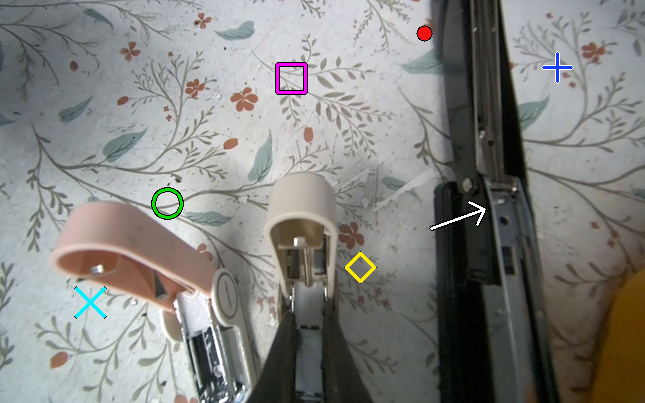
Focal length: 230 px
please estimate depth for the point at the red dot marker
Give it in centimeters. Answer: 14.7 cm
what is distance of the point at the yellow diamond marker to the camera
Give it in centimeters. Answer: 12.5 cm
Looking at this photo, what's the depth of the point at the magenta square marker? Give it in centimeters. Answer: 14.8 cm
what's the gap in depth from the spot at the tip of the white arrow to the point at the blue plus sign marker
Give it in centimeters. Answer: 3.9 cm
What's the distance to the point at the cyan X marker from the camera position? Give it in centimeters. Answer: 13.1 cm
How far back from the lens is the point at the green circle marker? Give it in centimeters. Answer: 13.8 cm
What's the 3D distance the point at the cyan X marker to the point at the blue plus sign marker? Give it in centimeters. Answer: 30.6 cm
